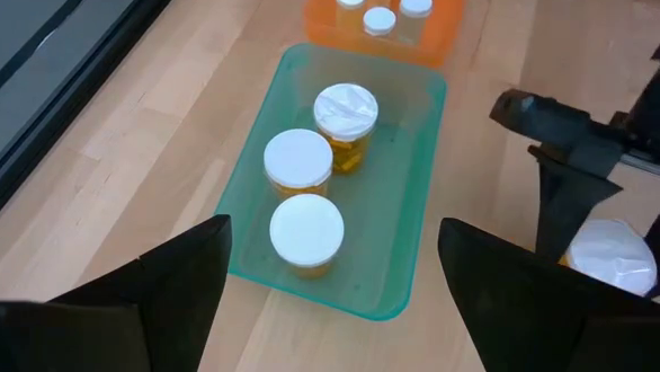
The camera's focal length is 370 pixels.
Is the target, the white round bottle cap @ 297,151, left or right of where the fingers are?
[A] right
[B] left
Answer: B
Should the hand be moved left or right to match up with the orange bin @ 358,41?
[A] right
[B] left
Answer: A
What's the range from the camera to the orange bin @ 358,41?
[A] 3.0 centimetres
[B] 14.1 centimetres
[C] 6.5 centimetres
[D] 30.3 centimetres
Answer: D
